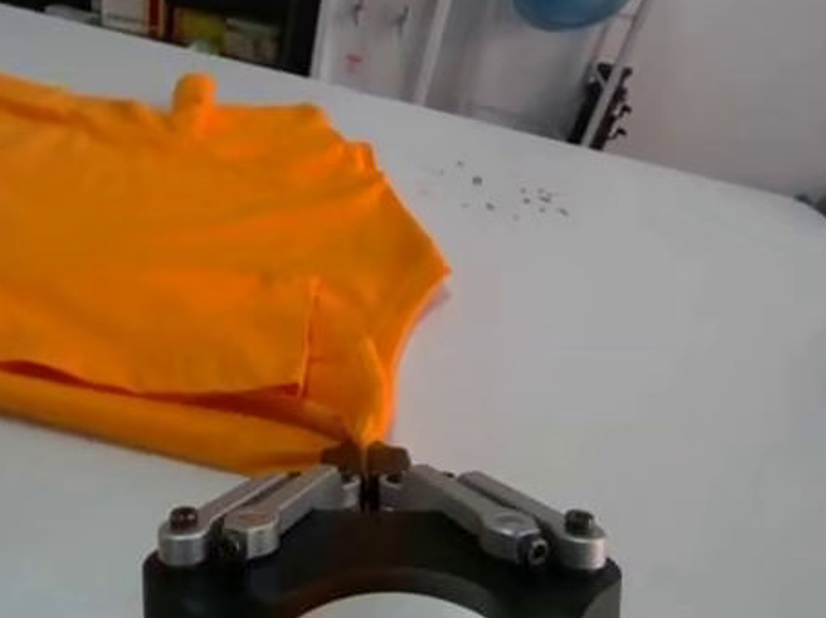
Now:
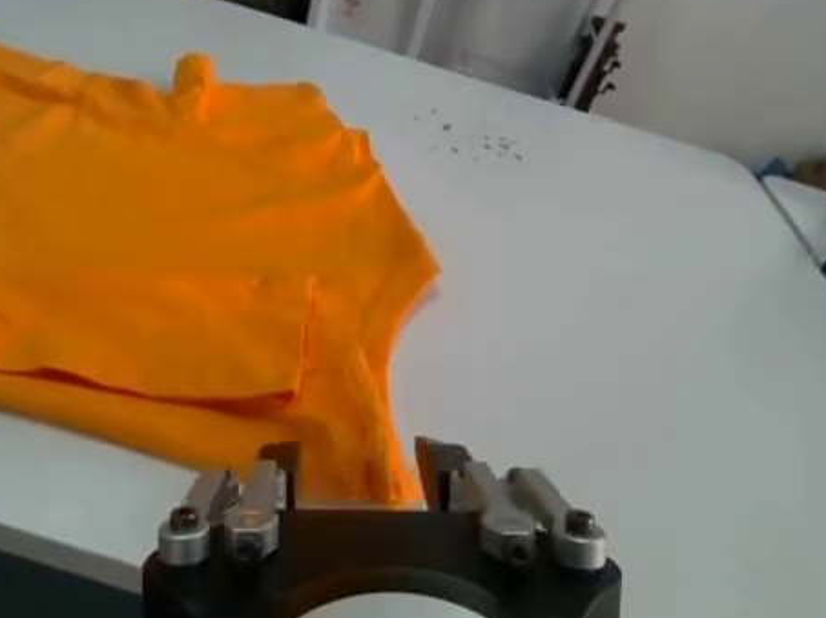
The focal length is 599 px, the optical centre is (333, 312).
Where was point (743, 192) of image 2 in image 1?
[817, 237]
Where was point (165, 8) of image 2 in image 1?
[153, 62]
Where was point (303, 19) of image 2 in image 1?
[306, 73]
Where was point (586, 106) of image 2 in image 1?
[599, 147]
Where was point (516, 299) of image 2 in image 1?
[589, 389]
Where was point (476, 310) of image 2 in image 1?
[542, 408]
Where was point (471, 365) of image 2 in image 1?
[547, 490]
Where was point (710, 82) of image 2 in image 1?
[723, 123]
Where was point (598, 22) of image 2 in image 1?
[606, 69]
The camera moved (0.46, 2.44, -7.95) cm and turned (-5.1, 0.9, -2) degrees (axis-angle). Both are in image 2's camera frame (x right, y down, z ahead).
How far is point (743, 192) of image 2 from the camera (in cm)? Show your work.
Same point in image 1: (817, 237)
Lens distortion: small
With the camera's turn undone = (817, 237) rotated by (5.1, -0.9, 2) degrees = (811, 200)
Shift in x = 811 - 743 = 68 px
Pixels from centre = 811 - 333 = 478 px
Depth = (focal length * move right - pixels from centre * move ahead) / shift = (599 * 0.46 - 478 * (-7.95)) / 68 = (275.54 - (-3800.1)) / 68 = 4075.64 / 68 = 59.9 cm
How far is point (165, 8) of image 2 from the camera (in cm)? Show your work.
Same point in image 1: (153, 62)
Lens distortion: small
With the camera's turn undone = (153, 62) rotated by (5.1, -0.9, 2) degrees = (145, -11)
Shift in x = 145 - 165 = -20 px
Pixels from centre = 145 - 333 = -188 px
Depth = (focal length * move right - pixels from centre * move ahead) / shift = (599 * 0.46 - (-188) * (-7.95)) / (-20) = (275.54 - 1494.6) / (-20) = -1219.06 / (-20) = 61.0 cm
